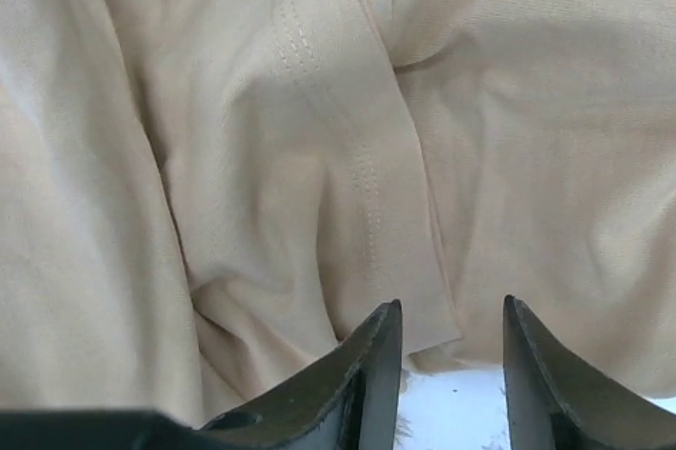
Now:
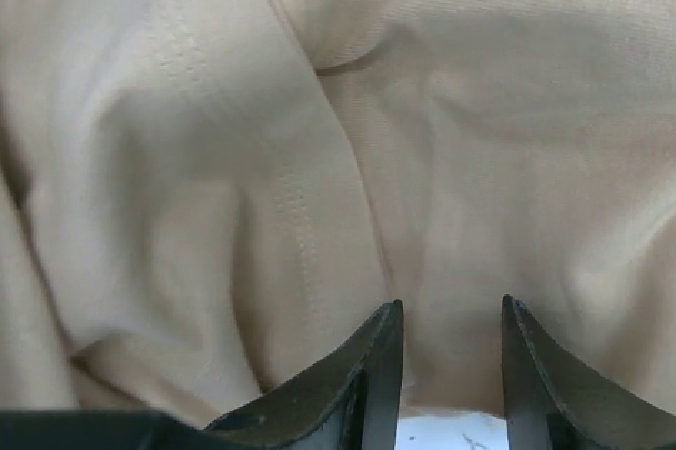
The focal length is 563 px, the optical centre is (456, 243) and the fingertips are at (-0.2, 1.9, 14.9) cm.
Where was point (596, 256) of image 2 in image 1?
[617, 222]
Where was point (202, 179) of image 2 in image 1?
[301, 152]
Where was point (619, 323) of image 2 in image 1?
[636, 280]
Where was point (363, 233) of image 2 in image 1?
[420, 207]
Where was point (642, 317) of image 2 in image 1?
[656, 275]
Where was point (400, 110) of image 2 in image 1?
[459, 102]
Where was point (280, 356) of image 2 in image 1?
[347, 306]
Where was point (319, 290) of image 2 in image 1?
[380, 252]
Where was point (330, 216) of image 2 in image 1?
[399, 188]
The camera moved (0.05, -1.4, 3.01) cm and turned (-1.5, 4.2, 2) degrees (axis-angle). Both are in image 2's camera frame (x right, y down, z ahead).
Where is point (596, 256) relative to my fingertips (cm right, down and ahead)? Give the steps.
Same point in image 1: (617, 222)
Lens distortion: small
Corrected for the turn = (617, 222) rotated by (1.5, -4.2, -2) degrees = (572, 203)
Disparity in y = 203 − 256 = -53 px
Pixels from centre = 203 − 243 = -40 px
Depth = (focal length × move down − pixels from centre × move ahead) ÷ disparity = (563 × (-1.4) − (-40) × 3.01) ÷ (-53) = (-788.2 − (-120.4)) ÷ (-53) = -667.8 ÷ (-53) = 12.6 cm
Right of the camera = (x − centre x) × depth ÷ focal length = (596 − 456) × 12.6 ÷ 563 = 3.1 cm
Down from the camera = (y − centre y) × depth ÷ focal length = (256 − 243) × 12.6 ÷ 563 = 0.3 cm
From the fingertips = (right, down, depth) − fingertips = (3.1, 0.3, 12.6) − (-0.2, 1.9, 14.9) = (3.3, -1.6, -2.3) cm
Between the fingers? no
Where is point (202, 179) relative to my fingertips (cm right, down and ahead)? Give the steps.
Same point in image 1: (301, 152)
Lens distortion: small
Corrected for the turn = (301, 152) rotated by (1.5, -4.2, -2) degrees = (251, 141)
Disparity in x = 251 − 202 = 49 px
Pixels from centre = 251 − 456 = -205 px
Depth = (focal length × move right − pixels from centre × move ahead) ÷ disparity = (563 × 0.05 − (-205) × 3.01) ÷ 49 = (28.15 − (-617.05)) ÷ 49 = 645.2 ÷ 49 = 13.2 cm
Right of the camera = (x − centre x) × depth ÷ focal length = (202 − 456) × 13.2 ÷ 563 = -6.0 cm
Down from the camera = (y − centre y) × depth ÷ focal length = (179 − 243) × 13.2 ÷ 563 = -1.5 cm
From the fingertips = (right, down, depth) − fingertips = (-6.0, -1.5, 13.2) − (-0.2, 1.9, 14.9) = (-5.8, -3.4, -1.7) cm
Between the fingers? no
